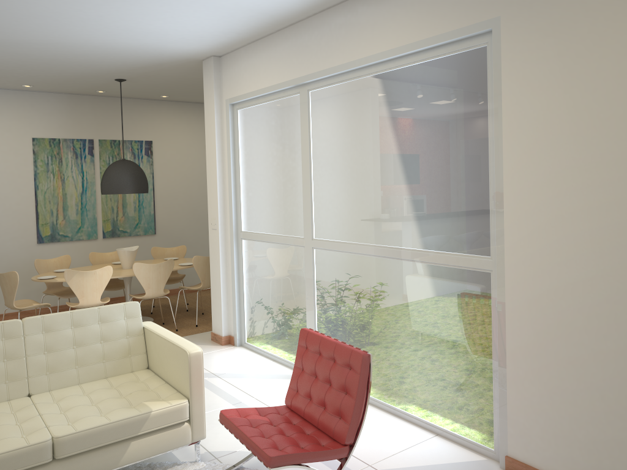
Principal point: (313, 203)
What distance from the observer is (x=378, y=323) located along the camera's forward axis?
4204 millimetres

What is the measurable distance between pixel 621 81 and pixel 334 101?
2310 millimetres

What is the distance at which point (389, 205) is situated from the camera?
4.05 meters

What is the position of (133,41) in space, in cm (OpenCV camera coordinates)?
(-176, -157, 528)

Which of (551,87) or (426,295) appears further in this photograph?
(426,295)

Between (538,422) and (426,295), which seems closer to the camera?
(538,422)

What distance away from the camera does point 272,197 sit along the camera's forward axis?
211 inches

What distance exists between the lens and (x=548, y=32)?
9.60 ft

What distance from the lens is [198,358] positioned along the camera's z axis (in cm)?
341

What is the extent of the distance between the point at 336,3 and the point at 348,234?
1.85 meters

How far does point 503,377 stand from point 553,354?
0.39 meters

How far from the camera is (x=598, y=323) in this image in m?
2.78

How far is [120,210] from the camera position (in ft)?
27.5

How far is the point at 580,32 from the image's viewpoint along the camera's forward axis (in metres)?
2.79

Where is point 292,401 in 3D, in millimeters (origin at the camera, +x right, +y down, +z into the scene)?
(-134, 1259, 3432)

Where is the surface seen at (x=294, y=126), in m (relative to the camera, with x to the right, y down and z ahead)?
(-0.17, -0.70, 4.99)

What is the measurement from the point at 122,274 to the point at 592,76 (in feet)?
18.4

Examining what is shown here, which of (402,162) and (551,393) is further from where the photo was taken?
(402,162)

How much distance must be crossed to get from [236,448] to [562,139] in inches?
111

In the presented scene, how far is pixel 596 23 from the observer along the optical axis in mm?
2724

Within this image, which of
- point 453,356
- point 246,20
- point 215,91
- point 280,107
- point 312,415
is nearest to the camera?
point 312,415

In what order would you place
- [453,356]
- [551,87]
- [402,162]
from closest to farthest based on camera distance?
[551,87]
[453,356]
[402,162]

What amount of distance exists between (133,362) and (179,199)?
530 cm
